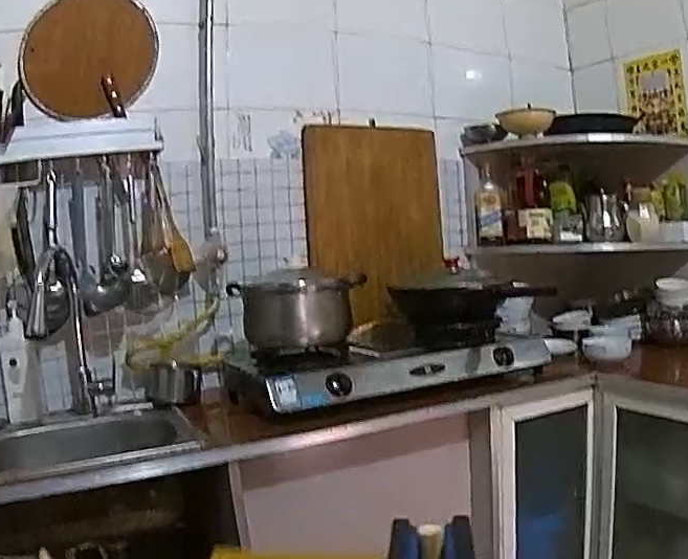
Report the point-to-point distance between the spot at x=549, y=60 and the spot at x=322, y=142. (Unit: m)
Around 0.99 meters
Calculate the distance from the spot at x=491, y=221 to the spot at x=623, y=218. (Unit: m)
Around 0.41 meters
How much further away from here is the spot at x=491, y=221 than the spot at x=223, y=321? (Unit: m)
Around 0.31 meters
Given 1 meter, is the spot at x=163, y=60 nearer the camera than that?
No
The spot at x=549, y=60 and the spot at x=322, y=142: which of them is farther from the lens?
The spot at x=549, y=60
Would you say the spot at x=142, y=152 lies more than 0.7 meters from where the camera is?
Yes
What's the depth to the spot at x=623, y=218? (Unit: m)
Around 1.80 meters
